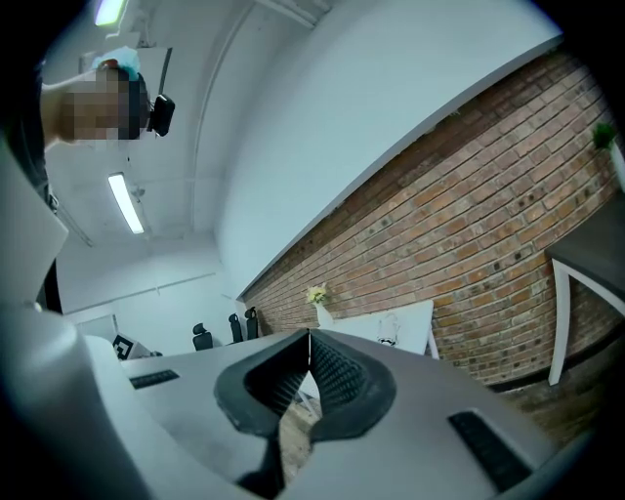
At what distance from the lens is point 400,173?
591mm

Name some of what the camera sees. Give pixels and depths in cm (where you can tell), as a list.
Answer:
- white table [416,322]: 49.8 cm
- folded umbrella [389,329]: 48.2 cm
- brick wall [469,225]

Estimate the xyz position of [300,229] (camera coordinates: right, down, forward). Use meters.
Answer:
(-0.082, -0.151, 0.944)

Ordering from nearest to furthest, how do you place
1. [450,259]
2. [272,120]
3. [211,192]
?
[450,259] < [272,120] < [211,192]

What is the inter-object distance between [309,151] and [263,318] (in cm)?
225.6

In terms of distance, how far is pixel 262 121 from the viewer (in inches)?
40.03

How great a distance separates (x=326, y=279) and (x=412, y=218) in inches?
26.77

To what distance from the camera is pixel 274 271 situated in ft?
5.115

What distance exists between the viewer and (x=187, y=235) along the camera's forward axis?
2.538 metres

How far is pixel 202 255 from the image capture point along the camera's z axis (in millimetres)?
2596

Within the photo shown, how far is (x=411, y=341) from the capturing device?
0.415m

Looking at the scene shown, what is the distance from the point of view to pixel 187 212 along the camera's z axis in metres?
2.092

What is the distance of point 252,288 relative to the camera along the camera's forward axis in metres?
2.175

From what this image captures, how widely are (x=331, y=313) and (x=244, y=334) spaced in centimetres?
214.6

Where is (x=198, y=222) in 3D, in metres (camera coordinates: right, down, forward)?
(-2.235, -0.592, 2.442)

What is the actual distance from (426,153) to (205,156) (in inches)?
88.43

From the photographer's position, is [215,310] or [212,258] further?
[212,258]

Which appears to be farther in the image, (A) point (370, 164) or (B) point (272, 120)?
(B) point (272, 120)
